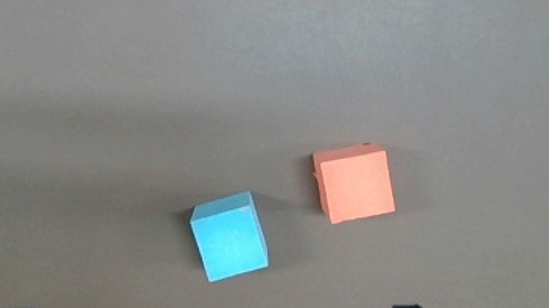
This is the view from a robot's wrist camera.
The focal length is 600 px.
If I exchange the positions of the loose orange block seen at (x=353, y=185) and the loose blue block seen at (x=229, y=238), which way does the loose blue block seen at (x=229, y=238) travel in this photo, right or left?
right

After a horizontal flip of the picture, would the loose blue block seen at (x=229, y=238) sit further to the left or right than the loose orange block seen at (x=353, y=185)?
right

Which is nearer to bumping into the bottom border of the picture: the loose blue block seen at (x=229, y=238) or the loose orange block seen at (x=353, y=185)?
the loose blue block

